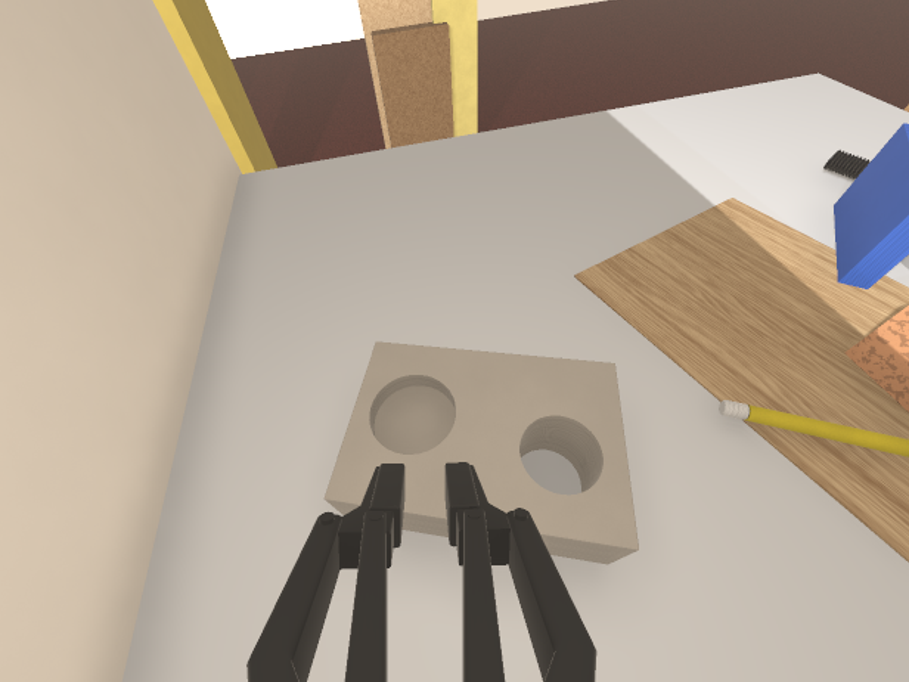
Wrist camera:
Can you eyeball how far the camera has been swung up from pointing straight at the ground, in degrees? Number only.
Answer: 37
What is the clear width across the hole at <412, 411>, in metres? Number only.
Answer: 0.050
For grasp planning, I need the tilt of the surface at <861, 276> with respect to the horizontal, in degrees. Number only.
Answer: 90
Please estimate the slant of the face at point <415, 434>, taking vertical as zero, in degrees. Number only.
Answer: 90
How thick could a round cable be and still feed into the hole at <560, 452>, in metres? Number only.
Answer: 0.042
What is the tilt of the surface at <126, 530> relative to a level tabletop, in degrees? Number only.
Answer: 90
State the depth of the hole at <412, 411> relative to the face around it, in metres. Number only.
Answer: 0.013
